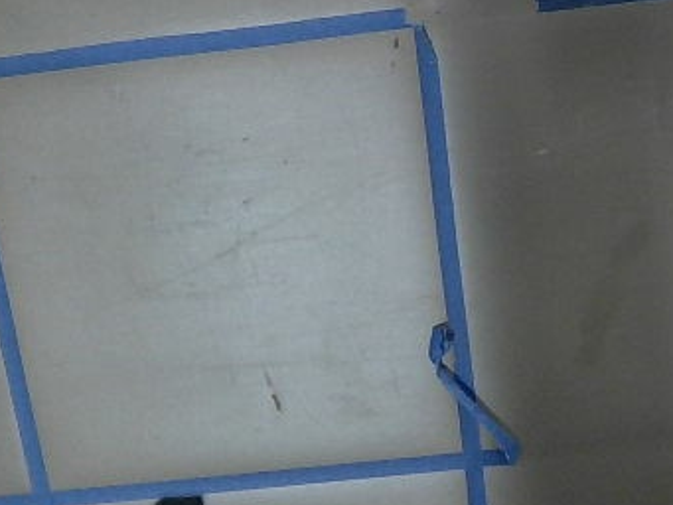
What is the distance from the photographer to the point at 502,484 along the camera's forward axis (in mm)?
509

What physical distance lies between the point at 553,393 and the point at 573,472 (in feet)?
0.16

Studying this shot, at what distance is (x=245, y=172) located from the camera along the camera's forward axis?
474 millimetres

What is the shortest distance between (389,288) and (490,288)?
53mm

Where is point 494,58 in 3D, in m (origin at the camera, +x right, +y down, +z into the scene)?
(0.078, -0.096, 0.441)

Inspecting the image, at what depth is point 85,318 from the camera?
20.03 inches

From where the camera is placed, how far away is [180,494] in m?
0.53

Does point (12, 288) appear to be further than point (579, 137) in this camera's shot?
Yes

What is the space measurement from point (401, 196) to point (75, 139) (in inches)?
6.67

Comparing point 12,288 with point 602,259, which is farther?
point 12,288

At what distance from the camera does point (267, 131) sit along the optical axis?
0.47 metres

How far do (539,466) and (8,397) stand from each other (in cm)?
29.3

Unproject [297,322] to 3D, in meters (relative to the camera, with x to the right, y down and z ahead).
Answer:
(-0.020, 0.037, 0.495)

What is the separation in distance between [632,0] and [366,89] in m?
0.14

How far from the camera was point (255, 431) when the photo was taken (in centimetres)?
51.6

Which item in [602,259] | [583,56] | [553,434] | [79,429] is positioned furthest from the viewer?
[79,429]

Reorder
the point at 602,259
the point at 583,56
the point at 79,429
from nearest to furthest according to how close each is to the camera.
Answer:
the point at 583,56 → the point at 602,259 → the point at 79,429

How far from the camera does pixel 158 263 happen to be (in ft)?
1.62

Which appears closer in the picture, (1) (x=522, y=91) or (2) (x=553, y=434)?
(1) (x=522, y=91)

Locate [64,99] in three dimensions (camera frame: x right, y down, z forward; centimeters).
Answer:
(-13.8, -7.8, 47.5)

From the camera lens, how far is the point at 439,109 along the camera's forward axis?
0.45m

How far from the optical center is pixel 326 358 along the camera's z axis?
1.636 feet

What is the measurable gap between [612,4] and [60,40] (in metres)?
0.28
